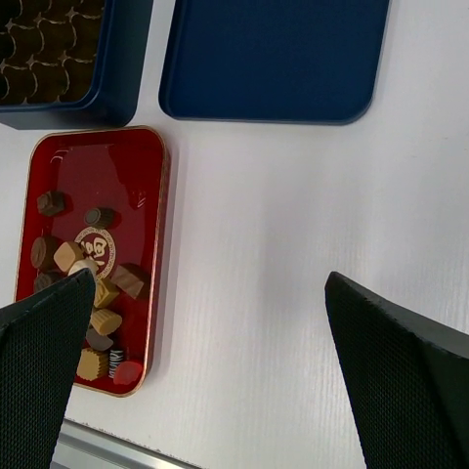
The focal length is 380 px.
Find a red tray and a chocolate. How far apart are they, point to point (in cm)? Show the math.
Red tray: pixel (114, 170), depth: about 37.2 cm
Chocolate: pixel (50, 202), depth: about 38.4 cm
Gap in the image plane: about 7.5 cm
Depth gap = 38.4 - 37.2 = 1.2 cm
Distance = sqrt(gap in the image plane^2 + depth gap^2) = sqrt(7.5^2 + 1.2^2) = 7.6 cm
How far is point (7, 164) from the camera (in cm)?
44.1
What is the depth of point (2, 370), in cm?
8.6
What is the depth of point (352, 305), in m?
0.122
